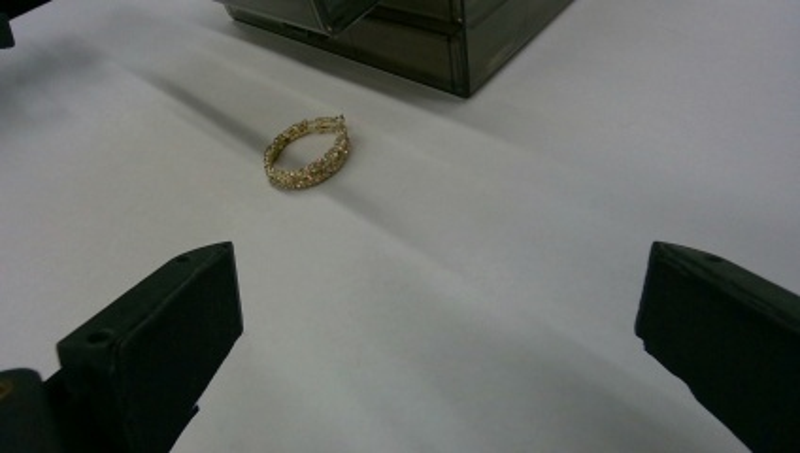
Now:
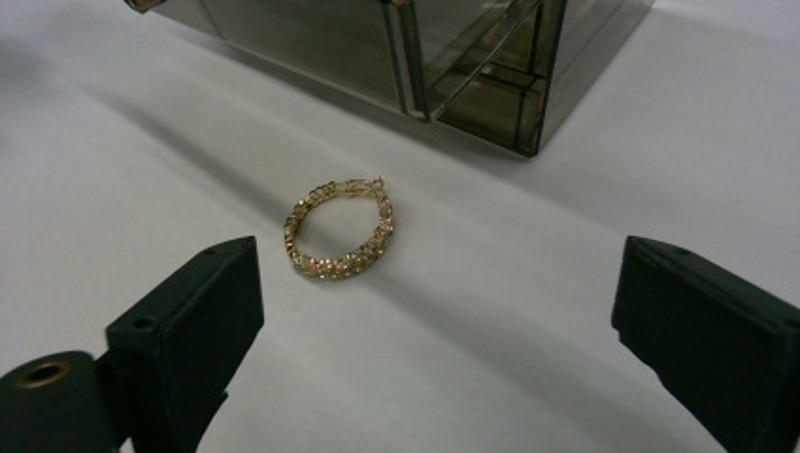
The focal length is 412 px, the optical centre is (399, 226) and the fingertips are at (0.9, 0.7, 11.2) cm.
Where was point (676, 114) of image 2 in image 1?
[595, 61]
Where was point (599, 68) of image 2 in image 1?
[534, 27]
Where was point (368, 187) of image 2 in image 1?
[333, 123]
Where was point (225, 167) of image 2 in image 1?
[227, 117]
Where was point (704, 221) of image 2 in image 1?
[601, 140]
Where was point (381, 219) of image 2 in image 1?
[338, 143]
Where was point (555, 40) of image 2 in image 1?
out of view
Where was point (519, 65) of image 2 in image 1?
[444, 15]
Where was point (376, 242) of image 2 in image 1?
[330, 157]
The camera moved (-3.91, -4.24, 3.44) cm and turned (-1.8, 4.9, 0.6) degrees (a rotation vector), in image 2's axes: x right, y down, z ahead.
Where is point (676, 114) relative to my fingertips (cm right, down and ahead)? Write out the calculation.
Match in image 1: (595, 61)
Lens distortion: small
Corrected for the turn = (595, 61) rotated by (1.8, -4.9, -0.6) degrees = (554, 50)
Parallax in x = 554 − 676 = -122 px
Pixels from centre = 554 − 399 = 155 px
Depth = (focal length × move right − pixels from centre × move ahead) ÷ parallax = (412 × (-3.91) − 155 × 3.44) ÷ (-122) = (-1610.92 − 533.2) ÷ (-122) = -2144.12 ÷ (-122) = 17.6 cm
Right of the camera = (x − centre x) × depth ÷ focal length = (676 − 399) × 17.6 ÷ 412 = 11.8 cm
Down from the camera = (y − centre y) × depth ÷ focal length = (114 − 226) × 17.6 ÷ 412 = -4.8 cm
Offset = (right, down, depth) − fingertips = (11.8, -4.8, 17.6) − (0.9, 0.7, 11.2) = (10.9, -5.5, 6.4) cm
Between the fingers? no
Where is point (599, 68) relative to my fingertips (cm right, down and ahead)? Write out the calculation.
Match in image 1: (534, 27)
Lens distortion: small
Corrected for the turn = (534, 27) rotated by (1.8, -4.9, -0.6) degrees = (496, 15)
Parallax in x = 496 − 599 = -103 px
Pixels from centre = 496 − 399 = 97 px
Depth = (focal length × move right − pixels from centre × move ahead) ÷ parallax = (412 × (-3.91) − 97 × 3.44) ÷ (-103) = (-1610.92 − 333.68) ÷ (-103) = -1944.6 ÷ (-103) = 18.9 cm
Right of the camera = (x − centre x) × depth ÷ focal length = (599 − 399) × 18.9 ÷ 412 = 9.2 cm
Down from the camera = (y − centre y) × depth ÷ focal length = (68 − 226) × 18.9 ÷ 412 = -7.2 cm
Offset = (right, down, depth) − fingertips = (9.2, -7.2, 18.9) − (0.9, 0.7, 11.2) = (8.3, -7.9, 7.7) cm
Between the fingers? no
